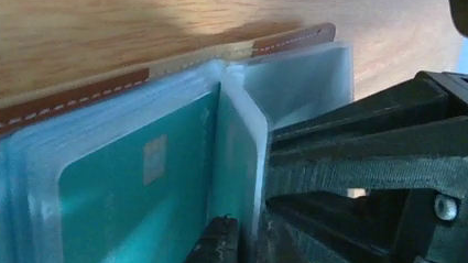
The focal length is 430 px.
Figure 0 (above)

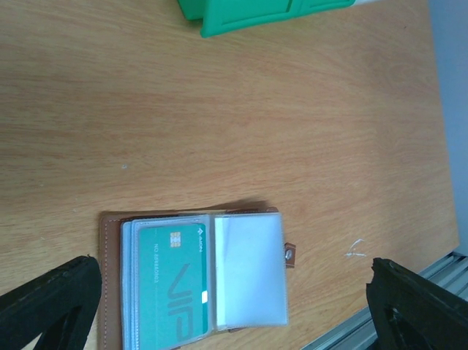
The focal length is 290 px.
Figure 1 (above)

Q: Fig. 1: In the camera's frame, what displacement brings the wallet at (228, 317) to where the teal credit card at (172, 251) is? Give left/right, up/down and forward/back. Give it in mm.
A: 41 left, 59 up and 20 back
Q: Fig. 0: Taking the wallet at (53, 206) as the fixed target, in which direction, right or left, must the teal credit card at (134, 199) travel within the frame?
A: left
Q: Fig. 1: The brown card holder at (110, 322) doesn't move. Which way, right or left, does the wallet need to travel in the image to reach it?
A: left
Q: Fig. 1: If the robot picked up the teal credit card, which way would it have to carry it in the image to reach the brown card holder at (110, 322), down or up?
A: down
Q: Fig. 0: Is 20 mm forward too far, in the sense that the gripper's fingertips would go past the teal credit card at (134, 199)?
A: Yes
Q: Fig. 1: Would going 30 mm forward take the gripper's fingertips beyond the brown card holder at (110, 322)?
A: No
